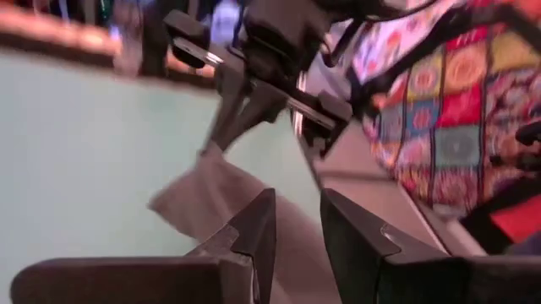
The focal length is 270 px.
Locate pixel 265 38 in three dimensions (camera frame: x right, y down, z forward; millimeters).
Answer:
(-6, -100, 235)

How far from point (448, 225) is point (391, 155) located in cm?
82.7

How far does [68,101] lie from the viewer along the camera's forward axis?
1.627 feet

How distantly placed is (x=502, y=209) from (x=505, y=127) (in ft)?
1.95

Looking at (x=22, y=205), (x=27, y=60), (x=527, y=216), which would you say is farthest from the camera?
(x=527, y=216)

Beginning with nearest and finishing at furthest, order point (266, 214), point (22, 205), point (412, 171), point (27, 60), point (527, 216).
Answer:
1. point (266, 214)
2. point (22, 205)
3. point (27, 60)
4. point (527, 216)
5. point (412, 171)

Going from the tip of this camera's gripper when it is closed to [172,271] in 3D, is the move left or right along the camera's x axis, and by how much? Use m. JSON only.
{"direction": "left", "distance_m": 0.023}

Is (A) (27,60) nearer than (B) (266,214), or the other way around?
(B) (266,214)

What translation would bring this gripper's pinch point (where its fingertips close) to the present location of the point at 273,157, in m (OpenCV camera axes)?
(-0.009, -0.013, 0.508)

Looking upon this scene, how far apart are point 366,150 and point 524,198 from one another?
1235 mm

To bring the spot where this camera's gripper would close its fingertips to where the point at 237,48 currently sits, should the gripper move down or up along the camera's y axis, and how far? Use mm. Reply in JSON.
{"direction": "up", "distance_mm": 114}

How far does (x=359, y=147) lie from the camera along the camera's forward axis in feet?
8.94

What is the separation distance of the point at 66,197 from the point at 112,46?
1.480 feet

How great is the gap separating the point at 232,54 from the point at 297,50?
0.06 metres

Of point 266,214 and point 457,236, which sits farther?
point 457,236

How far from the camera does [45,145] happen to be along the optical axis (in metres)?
0.42

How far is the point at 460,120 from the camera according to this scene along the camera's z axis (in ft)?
7.48

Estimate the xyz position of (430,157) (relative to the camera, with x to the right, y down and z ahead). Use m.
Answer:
(1.392, 0.024, 2.401)

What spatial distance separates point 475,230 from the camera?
1977 mm

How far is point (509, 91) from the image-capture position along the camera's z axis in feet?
6.62

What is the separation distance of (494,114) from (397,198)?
95.6 cm

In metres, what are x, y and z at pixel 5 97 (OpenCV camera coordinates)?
(-0.444, -0.095, 0.449)

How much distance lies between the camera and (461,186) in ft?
6.96

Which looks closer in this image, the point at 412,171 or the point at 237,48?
the point at 237,48

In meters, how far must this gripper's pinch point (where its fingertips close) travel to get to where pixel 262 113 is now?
0.15

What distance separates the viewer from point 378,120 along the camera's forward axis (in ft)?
10.17

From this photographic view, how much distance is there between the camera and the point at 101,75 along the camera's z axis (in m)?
0.58
